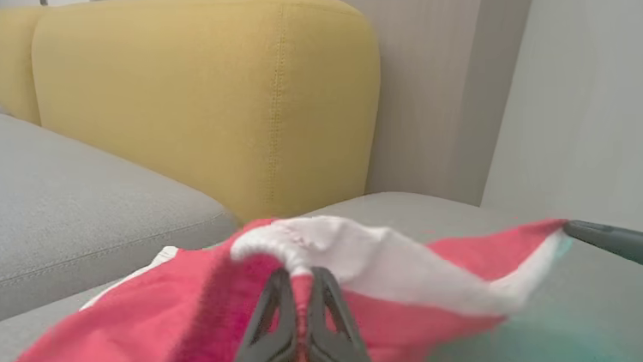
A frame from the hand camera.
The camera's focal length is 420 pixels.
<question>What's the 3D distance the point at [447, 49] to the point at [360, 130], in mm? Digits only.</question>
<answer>207</answer>
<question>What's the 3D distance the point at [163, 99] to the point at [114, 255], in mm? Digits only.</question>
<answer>411</answer>
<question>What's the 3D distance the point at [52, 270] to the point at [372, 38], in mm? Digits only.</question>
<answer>623</answer>
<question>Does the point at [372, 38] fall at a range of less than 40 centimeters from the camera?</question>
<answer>no</answer>
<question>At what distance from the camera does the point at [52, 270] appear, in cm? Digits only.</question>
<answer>45.6</answer>
